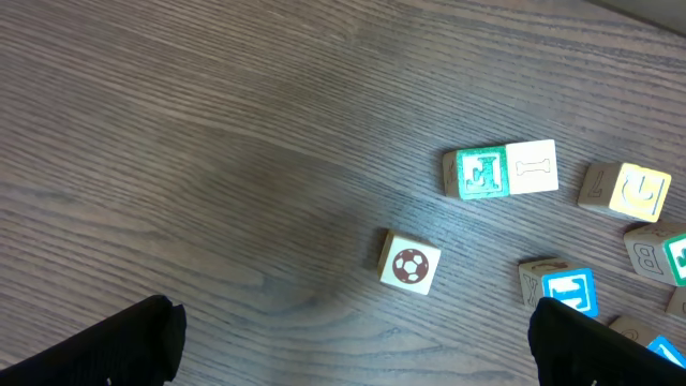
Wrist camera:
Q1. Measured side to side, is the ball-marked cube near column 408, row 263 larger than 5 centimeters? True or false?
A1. False

